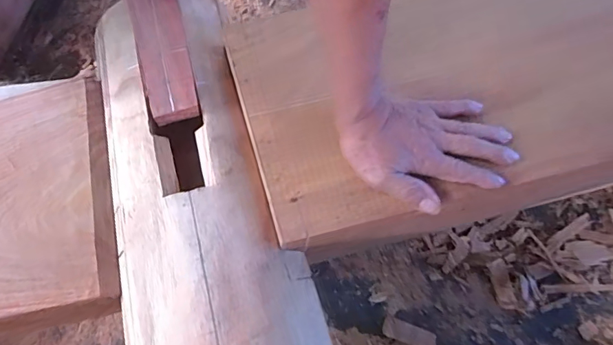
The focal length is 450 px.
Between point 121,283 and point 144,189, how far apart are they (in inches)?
3.79

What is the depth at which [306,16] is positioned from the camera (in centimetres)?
51.2

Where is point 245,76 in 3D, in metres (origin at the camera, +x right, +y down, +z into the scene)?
(-0.068, -0.104, 0.483)

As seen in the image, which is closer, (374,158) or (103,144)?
(374,158)

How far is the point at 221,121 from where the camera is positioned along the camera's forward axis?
0.477 meters

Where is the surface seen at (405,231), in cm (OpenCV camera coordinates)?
(11.4, 6.8, 54.5)

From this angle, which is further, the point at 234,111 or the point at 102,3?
the point at 102,3

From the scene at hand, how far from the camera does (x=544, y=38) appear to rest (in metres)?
0.529

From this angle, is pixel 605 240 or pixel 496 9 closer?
pixel 496 9

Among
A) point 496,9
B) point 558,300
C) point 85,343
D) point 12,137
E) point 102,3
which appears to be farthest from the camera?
point 102,3

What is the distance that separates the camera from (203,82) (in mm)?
488

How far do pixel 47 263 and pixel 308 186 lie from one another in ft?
0.876

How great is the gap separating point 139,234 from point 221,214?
8.4cm

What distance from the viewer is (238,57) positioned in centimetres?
49.2

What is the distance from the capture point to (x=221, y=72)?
0.514 meters

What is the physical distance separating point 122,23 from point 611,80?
54.8cm

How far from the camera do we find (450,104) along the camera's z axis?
474 millimetres

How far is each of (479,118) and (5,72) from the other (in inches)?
33.31

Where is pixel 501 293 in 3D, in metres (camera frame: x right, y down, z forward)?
(0.313, 0.195, 0.766)

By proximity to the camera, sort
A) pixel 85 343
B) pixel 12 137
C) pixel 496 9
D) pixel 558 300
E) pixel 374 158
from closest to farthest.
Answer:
pixel 374 158
pixel 12 137
pixel 496 9
pixel 85 343
pixel 558 300

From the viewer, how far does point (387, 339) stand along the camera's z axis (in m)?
0.721

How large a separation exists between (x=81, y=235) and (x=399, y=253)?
507mm

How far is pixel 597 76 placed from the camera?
515 mm
